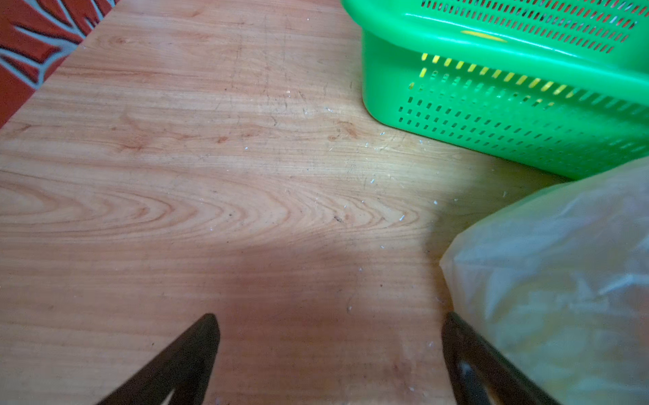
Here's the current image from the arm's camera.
[INFO] which farther the spot at pixel x=440, y=38 or the spot at pixel x=401, y=277: spot at pixel x=401, y=277
[INFO] the spot at pixel x=142, y=234 depth value (centimetres): 16
[INFO] estimated 3D distance, the spot at pixel x=387, y=279 to the spot at pixel x=440, y=38 (centimetres): 14
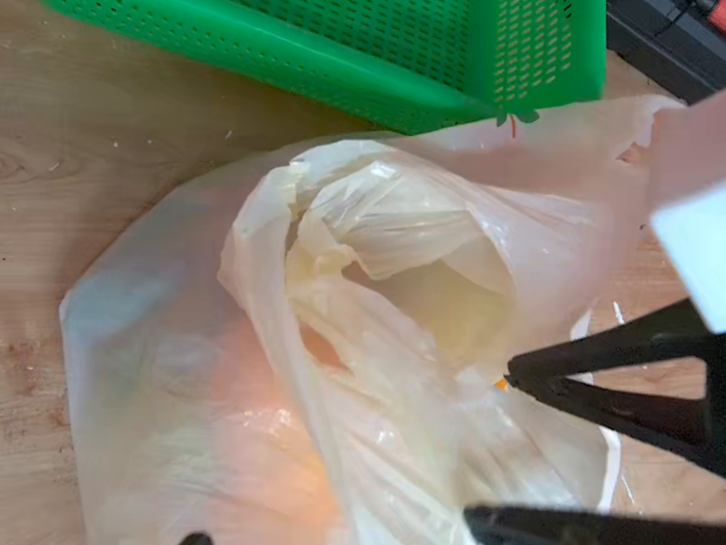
[INFO] which farther the spot at pixel x=332, y=16 or the spot at pixel x=724, y=393: spot at pixel x=332, y=16
[INFO] the spot at pixel x=491, y=474 depth value (centimetres): 18
[INFO] estimated 3D distance, the spot at pixel x=47, y=262 to the spot at pixel x=6, y=501 (centimetres): 11
